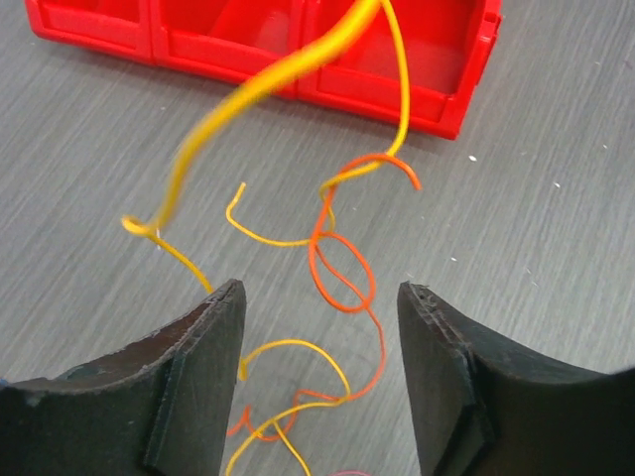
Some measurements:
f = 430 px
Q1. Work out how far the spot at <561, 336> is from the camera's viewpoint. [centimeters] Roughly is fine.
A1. ~26 cm

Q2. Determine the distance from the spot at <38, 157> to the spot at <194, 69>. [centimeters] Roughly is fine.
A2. ~15 cm

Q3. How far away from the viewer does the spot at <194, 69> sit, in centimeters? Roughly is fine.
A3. ~33 cm

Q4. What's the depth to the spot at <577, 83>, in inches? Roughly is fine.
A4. ~13 in

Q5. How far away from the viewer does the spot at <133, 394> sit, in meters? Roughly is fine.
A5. ~0.06 m

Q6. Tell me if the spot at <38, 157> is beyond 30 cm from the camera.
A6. Yes

